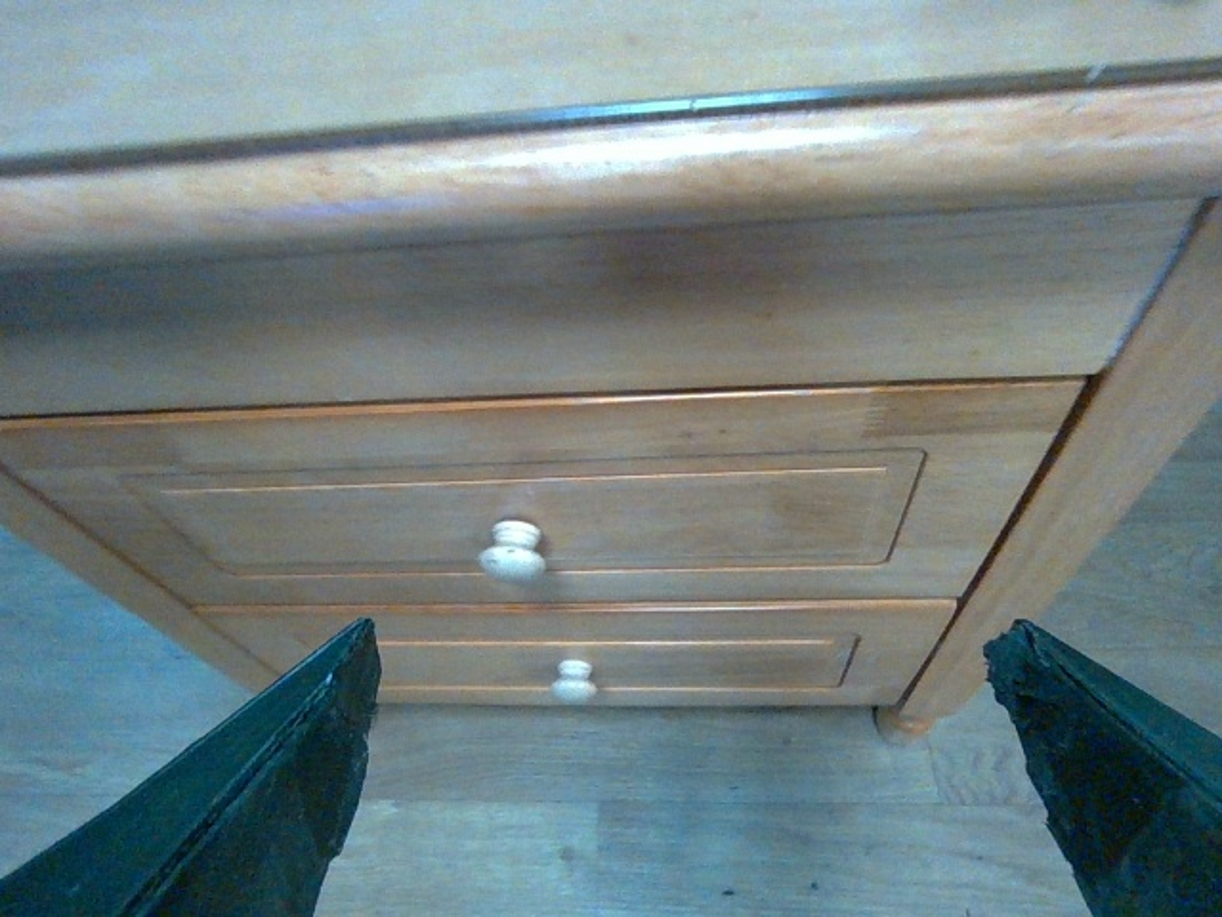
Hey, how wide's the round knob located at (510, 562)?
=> 18 millimetres.
